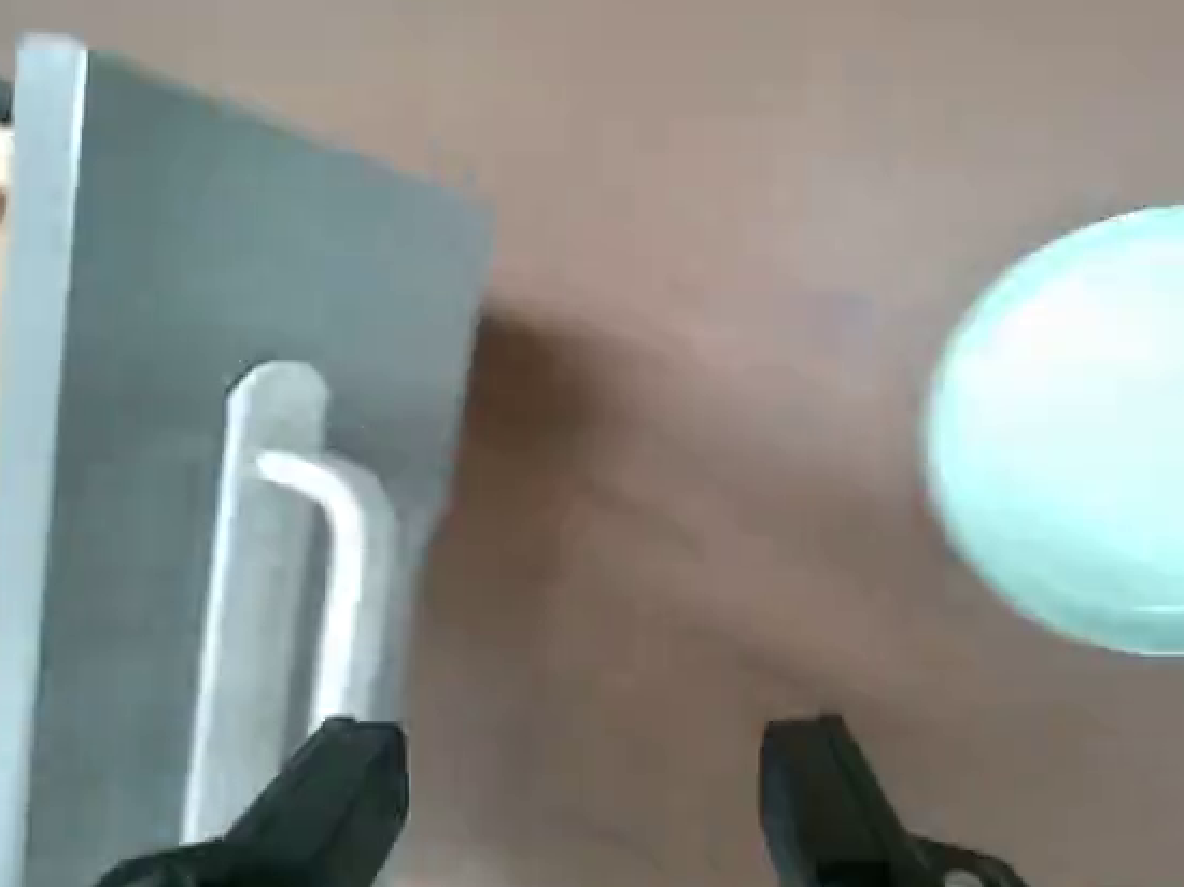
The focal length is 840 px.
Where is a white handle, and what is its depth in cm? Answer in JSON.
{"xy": [250, 722], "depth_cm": 20.8}
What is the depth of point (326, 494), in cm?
19.2
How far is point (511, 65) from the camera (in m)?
0.43
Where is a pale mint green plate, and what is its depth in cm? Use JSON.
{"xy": [1124, 431], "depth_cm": 35.5}
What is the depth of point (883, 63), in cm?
37.4
